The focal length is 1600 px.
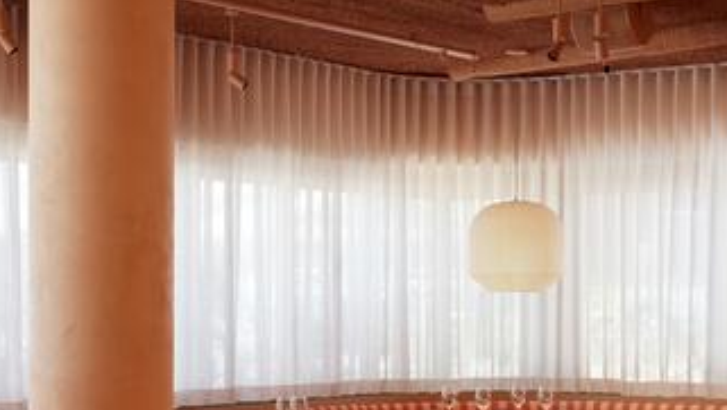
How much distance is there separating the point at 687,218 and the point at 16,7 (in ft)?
16.2

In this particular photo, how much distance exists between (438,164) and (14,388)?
4.28m

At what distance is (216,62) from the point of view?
11.2 meters

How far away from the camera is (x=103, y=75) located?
6058 millimetres

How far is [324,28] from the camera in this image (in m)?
9.90

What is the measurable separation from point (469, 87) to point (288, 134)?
1.78 m

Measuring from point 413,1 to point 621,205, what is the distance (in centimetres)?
299

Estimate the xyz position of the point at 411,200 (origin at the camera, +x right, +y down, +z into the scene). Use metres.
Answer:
(0.37, -0.04, 12.63)

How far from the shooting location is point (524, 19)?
9577 millimetres

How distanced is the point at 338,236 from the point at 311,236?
281 mm

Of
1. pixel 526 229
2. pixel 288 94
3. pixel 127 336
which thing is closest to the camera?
pixel 127 336

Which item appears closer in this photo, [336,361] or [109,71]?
[109,71]

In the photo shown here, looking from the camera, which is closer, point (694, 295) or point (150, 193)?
point (150, 193)

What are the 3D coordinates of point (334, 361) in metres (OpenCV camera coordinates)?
(-0.22, 1.15, 11.84)

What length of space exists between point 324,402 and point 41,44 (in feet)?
19.6

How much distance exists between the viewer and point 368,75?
12401mm

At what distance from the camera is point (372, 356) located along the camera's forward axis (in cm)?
1217

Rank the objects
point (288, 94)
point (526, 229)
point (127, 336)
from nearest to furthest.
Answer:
point (127, 336) → point (526, 229) → point (288, 94)

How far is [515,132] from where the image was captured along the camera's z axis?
1256 cm

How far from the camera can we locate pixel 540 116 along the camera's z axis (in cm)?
1244

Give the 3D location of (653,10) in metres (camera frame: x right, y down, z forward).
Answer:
(1.78, -1.20, 9.82)

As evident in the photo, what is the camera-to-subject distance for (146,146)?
611cm

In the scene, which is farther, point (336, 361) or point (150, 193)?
point (336, 361)
